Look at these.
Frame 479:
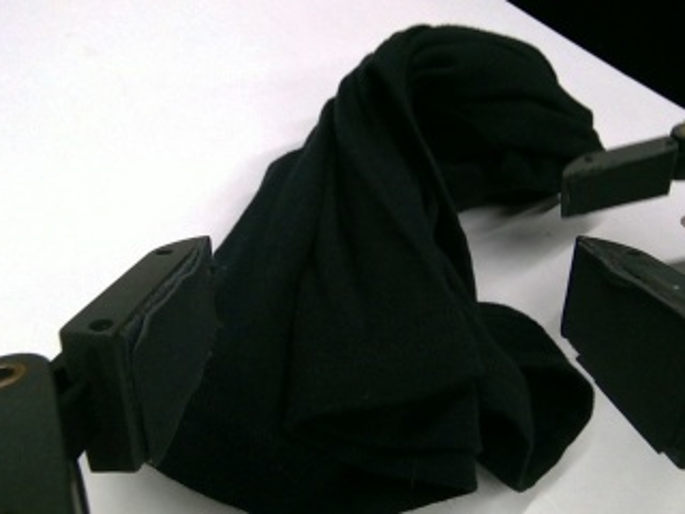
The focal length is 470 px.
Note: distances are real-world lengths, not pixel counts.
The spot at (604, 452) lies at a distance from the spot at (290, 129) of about 22 cm.
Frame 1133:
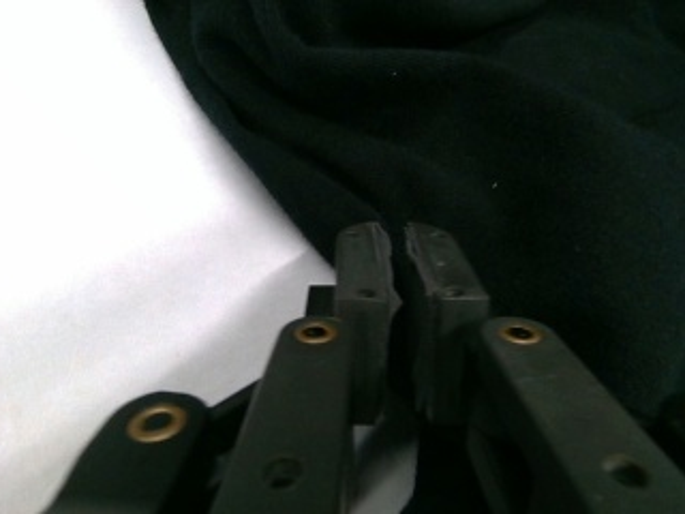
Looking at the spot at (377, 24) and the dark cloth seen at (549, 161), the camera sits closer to the dark cloth seen at (549, 161).
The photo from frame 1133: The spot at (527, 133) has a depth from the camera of 12 cm.
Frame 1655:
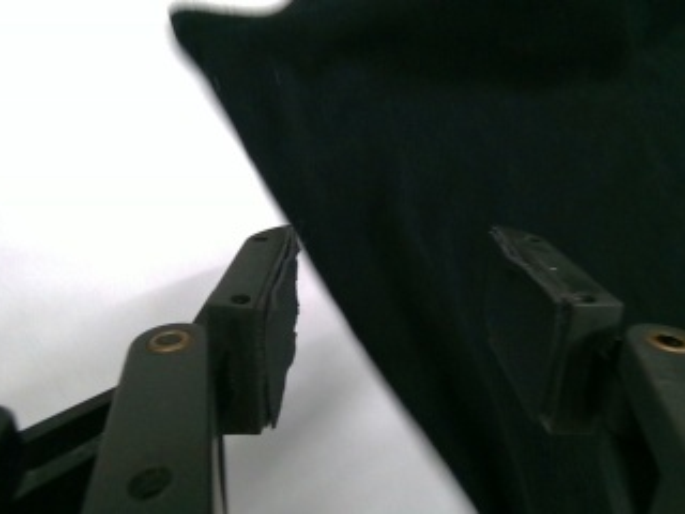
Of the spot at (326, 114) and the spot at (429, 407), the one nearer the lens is the spot at (429, 407).
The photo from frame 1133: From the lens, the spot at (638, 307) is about 9 cm away.
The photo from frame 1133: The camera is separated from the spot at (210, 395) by 12 cm.
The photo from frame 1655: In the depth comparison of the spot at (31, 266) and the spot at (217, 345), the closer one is the spot at (217, 345).
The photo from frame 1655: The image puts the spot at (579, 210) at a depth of 25 cm.
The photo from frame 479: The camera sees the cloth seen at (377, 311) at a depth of 13 cm.
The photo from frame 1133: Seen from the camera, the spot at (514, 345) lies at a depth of 7 cm.
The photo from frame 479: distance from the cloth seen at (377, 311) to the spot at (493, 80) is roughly 11 cm
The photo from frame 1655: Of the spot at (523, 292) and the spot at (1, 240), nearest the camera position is the spot at (523, 292).
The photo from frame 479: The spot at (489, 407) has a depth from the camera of 13 cm.
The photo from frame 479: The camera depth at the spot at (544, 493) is 16 cm.
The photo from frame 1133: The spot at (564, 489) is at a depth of 5 cm.
